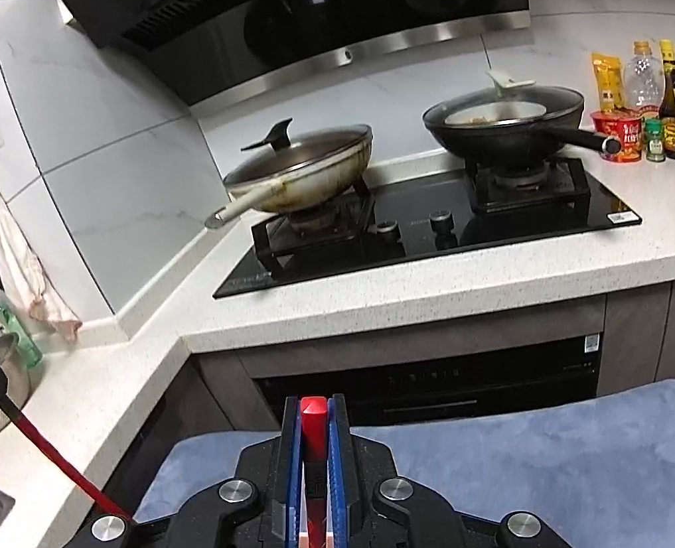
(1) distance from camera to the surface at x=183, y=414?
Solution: Its depth is about 627 millimetres.
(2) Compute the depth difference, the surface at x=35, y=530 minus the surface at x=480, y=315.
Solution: That's about -221 millimetres.
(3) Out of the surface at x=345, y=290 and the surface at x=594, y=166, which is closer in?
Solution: The surface at x=345, y=290 is nearer.
